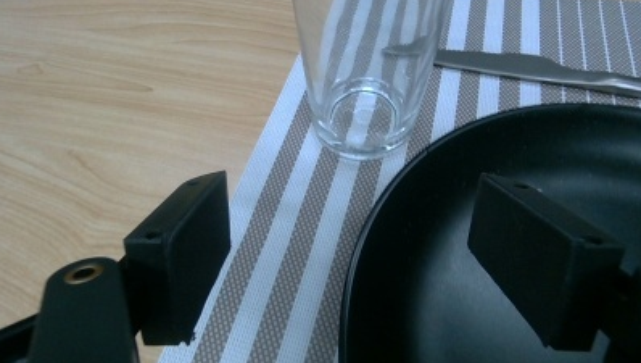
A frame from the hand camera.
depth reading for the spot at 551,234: 72 mm
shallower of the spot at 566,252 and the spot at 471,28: The spot at 566,252
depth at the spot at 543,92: 203 mm
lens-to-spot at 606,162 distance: 166 mm
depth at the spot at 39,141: 215 mm
